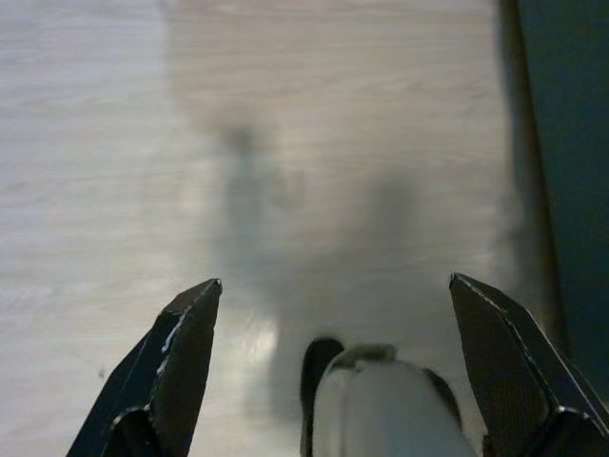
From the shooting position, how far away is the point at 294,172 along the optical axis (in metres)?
0.632

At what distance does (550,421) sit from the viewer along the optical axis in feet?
0.215

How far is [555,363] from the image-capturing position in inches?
2.80

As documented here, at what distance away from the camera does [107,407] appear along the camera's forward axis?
6.6 centimetres

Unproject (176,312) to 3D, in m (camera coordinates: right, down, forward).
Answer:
(-0.029, 0.019, 0.085)

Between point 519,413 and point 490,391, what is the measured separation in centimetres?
1.2

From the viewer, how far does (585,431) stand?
6.2 centimetres

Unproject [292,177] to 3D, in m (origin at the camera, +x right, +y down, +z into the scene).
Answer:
(-0.020, -0.083, 0.628)

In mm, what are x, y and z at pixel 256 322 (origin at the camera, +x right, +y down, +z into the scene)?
(-72, 140, 571)

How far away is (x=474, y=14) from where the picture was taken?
828 mm

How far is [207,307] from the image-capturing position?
0.101 meters

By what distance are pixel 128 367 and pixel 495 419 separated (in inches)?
3.03

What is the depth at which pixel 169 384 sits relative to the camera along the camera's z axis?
0.243 feet

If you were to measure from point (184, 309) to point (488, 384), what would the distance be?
71mm

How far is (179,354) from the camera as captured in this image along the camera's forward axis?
0.079 metres

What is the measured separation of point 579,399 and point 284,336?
1.735 feet
